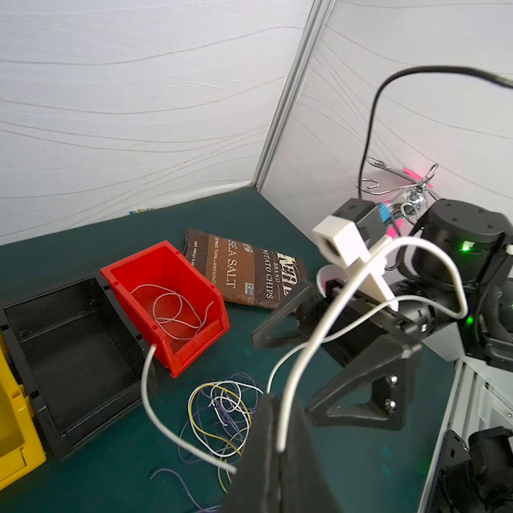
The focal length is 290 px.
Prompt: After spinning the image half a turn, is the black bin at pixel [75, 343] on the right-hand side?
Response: yes

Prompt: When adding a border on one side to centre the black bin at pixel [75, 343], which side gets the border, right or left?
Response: left

